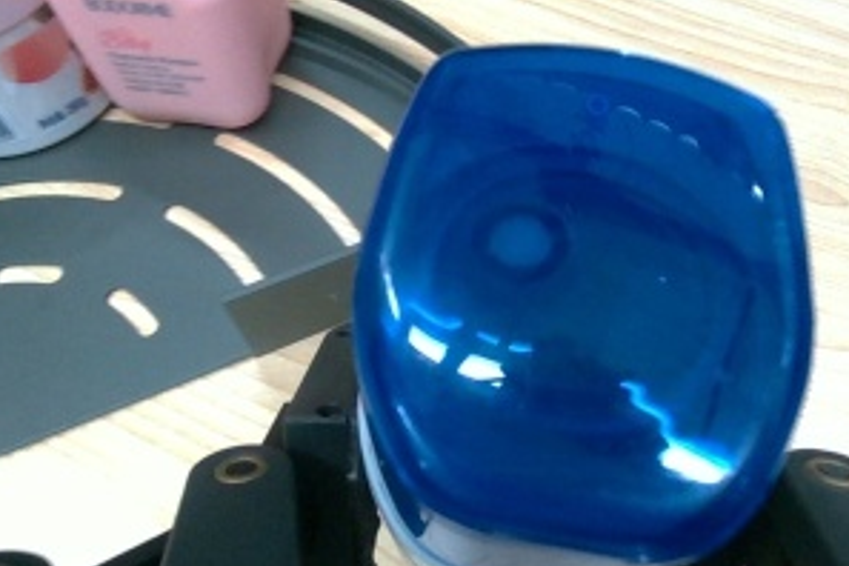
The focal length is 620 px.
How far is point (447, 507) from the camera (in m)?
0.065
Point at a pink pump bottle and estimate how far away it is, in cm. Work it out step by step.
Pixel: (181, 52)
Edges: (87, 62), (278, 62)
Size in the image = 278 − 87 = 191 px
Real size ≈ 7.0 cm
Depth = focal length × real size ÷ size in the image = 620 × 7.0 ÷ 191 = 22.7 cm
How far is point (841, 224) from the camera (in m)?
0.248
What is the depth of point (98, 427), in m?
0.208
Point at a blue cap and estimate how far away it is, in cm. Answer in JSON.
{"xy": [676, 313], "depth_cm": 7.0}
